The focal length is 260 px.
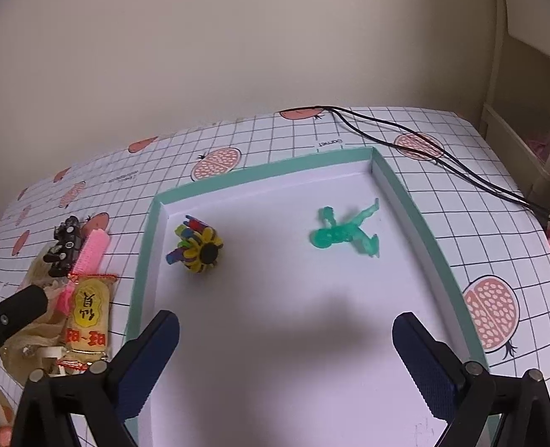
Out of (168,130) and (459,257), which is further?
(168,130)

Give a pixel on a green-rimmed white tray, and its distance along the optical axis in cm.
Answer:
(145,252), 20.8 cm

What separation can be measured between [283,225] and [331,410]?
15.5 cm

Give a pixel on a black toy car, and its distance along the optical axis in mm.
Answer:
(65,248), 233 mm

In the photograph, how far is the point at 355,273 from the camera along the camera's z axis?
0.18m

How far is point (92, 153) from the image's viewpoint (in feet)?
1.60

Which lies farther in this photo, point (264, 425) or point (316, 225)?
point (316, 225)

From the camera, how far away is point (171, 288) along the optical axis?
8.11 inches

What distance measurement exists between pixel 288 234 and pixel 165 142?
303 millimetres

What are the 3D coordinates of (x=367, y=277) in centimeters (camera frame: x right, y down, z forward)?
(6.9, 4.0, 18.1)

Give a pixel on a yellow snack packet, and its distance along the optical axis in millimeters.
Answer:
(89,315), 175 millimeters

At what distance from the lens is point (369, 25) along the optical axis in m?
0.29

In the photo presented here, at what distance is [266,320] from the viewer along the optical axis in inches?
6.88

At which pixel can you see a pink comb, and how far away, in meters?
(89, 262), 0.229 meters

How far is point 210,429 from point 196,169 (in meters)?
0.29

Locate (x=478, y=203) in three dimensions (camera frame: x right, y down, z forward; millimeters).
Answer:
(208, -24, 205)

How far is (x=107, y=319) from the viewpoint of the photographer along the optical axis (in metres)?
0.19

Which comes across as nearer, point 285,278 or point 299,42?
point 285,278

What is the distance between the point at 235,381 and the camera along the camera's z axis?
149mm

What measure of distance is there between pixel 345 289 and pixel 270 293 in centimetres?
5.5

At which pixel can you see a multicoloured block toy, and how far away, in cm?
[198,249], 18.9 cm

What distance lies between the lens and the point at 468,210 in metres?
0.20

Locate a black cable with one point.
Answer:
(478, 180)
